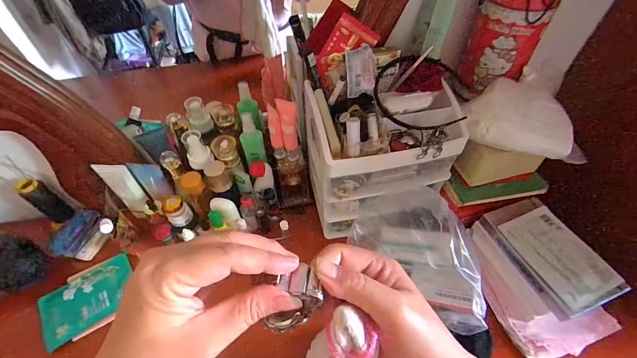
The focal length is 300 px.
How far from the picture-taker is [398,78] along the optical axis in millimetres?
489

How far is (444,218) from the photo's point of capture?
0.426 metres

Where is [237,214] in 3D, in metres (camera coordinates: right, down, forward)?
(-0.152, 0.067, 0.566)

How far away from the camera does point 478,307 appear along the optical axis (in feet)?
1.475

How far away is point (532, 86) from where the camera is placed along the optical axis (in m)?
0.462

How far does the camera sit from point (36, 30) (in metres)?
1.519

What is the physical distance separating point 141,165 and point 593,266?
811mm

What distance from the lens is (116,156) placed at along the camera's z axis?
58.1 cm

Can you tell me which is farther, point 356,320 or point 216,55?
point 216,55

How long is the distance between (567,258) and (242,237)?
568mm

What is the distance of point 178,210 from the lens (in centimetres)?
56.6

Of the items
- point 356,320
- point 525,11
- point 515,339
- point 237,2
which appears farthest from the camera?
point 237,2

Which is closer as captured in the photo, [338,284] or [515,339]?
[338,284]

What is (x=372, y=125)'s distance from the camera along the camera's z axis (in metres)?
0.458

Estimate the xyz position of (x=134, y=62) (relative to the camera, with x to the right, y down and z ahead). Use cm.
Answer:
(-114.4, -72.9, 188.0)

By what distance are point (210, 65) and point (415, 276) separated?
3.120ft

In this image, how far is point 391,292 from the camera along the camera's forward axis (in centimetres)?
18.6

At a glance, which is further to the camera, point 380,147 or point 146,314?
point 380,147

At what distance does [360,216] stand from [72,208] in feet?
1.955

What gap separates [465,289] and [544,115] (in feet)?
0.936

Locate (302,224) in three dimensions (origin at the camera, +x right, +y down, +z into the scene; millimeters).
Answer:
(-35, 101, 668)

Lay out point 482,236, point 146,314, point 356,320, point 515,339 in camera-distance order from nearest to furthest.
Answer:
point 146,314
point 356,320
point 515,339
point 482,236

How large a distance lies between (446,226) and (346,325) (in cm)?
29.1
